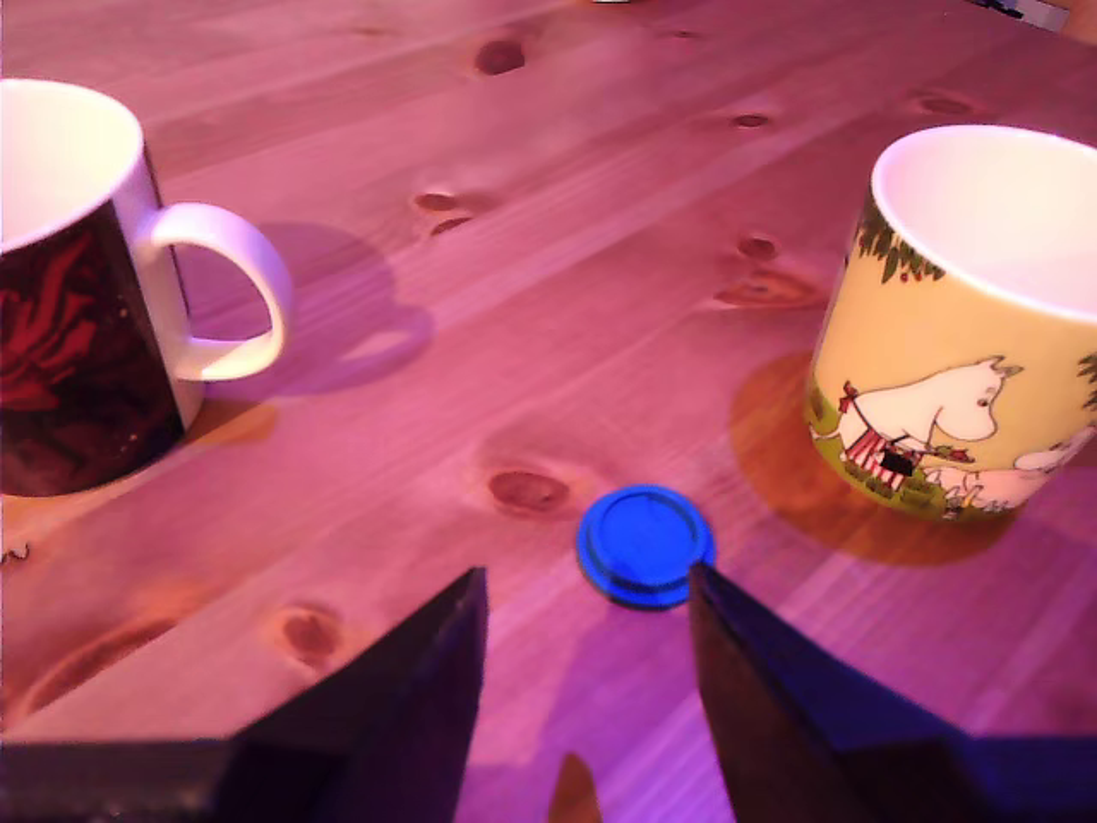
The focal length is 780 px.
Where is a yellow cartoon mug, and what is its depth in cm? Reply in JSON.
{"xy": [967, 328], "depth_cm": 17.1}
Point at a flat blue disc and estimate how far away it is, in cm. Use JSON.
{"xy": [645, 546], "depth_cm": 20.0}
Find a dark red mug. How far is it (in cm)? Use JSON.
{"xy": [76, 292], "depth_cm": 16.9}
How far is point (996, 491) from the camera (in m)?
0.203
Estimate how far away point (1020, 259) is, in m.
0.217
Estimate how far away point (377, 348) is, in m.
0.252
